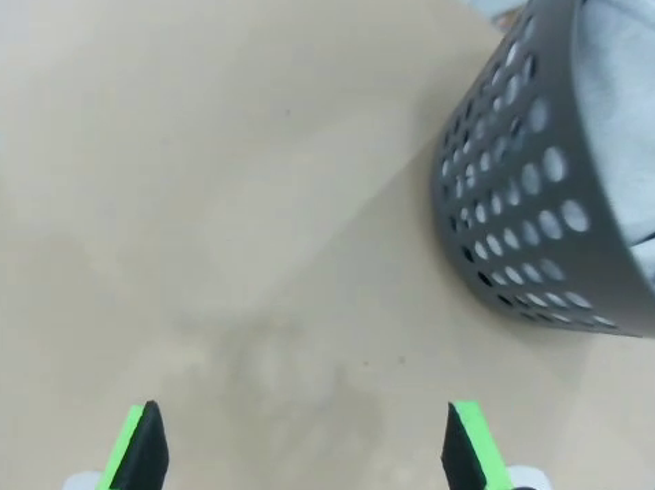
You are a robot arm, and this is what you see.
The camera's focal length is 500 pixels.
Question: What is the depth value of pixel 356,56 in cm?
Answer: about 38.2cm

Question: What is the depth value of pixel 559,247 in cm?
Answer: about 21.4cm

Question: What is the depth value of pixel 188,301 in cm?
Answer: about 31.7cm

